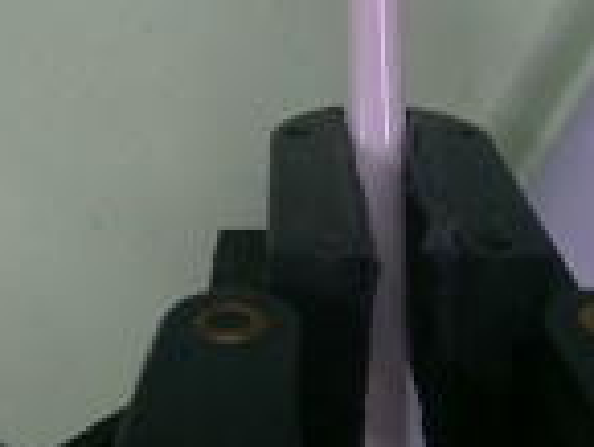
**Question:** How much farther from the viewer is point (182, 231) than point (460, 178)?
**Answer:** Approximately 4.7 centimetres

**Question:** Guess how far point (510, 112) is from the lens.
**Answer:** Approximately 13.1 centimetres

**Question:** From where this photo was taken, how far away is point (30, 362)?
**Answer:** Approximately 13.5 centimetres

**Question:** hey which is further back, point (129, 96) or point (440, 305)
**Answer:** Point (129, 96)

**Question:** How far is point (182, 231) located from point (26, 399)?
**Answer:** Approximately 3.4 centimetres

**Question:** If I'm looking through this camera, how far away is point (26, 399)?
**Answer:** Approximately 13.5 centimetres

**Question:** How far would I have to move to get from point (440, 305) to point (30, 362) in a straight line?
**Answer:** Approximately 7.9 centimetres

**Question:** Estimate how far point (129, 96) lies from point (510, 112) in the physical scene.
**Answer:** Approximately 5.8 centimetres

